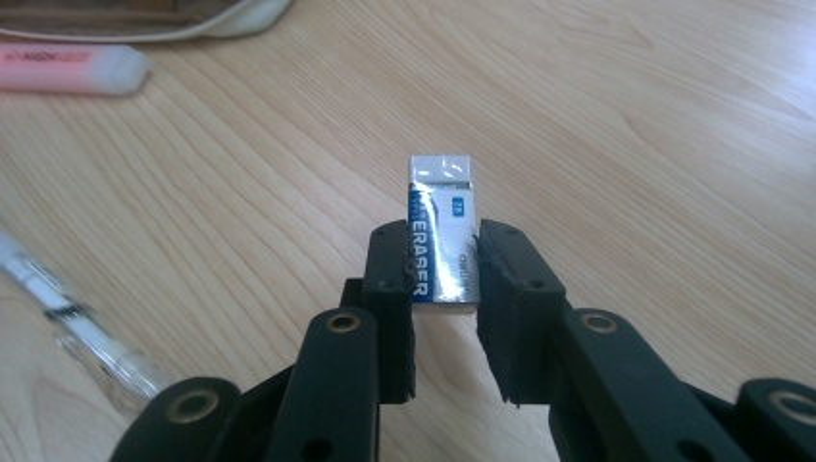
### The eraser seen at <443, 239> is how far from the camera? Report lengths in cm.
9.2cm

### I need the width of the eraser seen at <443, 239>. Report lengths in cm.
1.5cm

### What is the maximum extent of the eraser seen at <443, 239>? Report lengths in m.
0.034m

